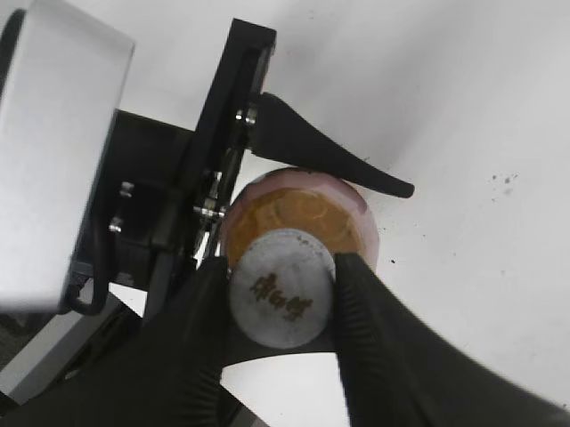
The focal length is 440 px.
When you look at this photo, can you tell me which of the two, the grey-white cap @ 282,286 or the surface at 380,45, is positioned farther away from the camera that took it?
The surface at 380,45 lies farther out.

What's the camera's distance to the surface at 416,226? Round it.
32 cm or so.

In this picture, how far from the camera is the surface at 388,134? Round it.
Roughly 31 cm.

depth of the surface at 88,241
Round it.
The camera is 14 cm from the surface at 88,241.

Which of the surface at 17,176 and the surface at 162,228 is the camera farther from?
Looks like the surface at 162,228.

